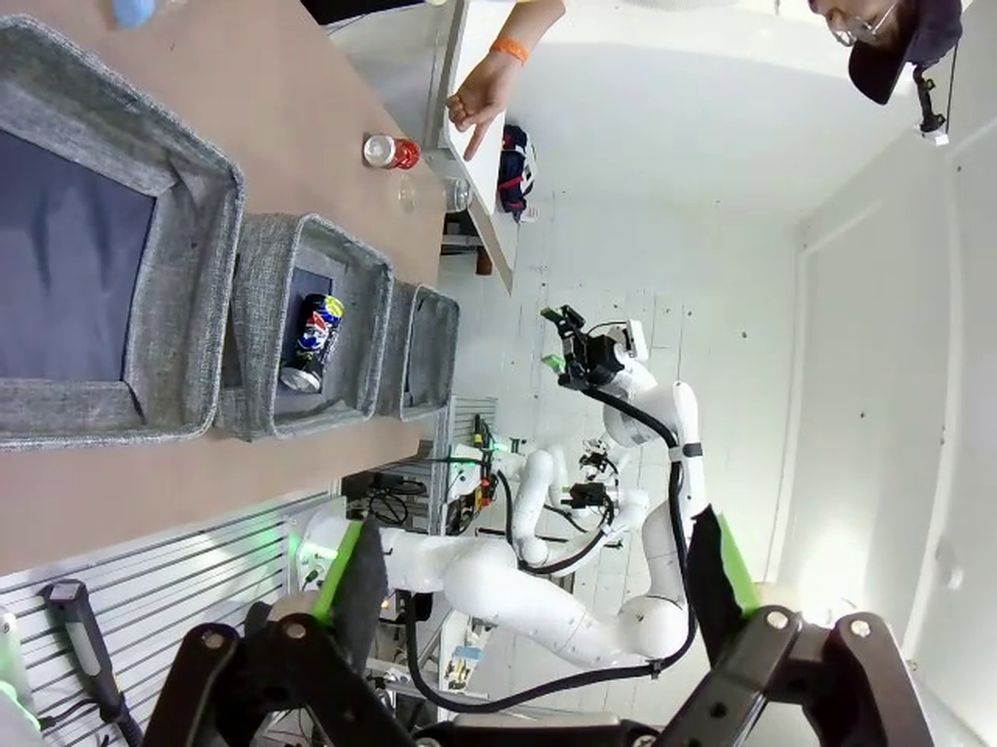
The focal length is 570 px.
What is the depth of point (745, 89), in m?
2.035
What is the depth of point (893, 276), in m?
2.128
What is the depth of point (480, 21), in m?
1.323
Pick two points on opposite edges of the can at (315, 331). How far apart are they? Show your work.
True size ≈ 12.0 cm
Edge pixels: (297, 391), (327, 296)
Size in the image = √((327 - 297)² + (391 - 296)²) = 100 px
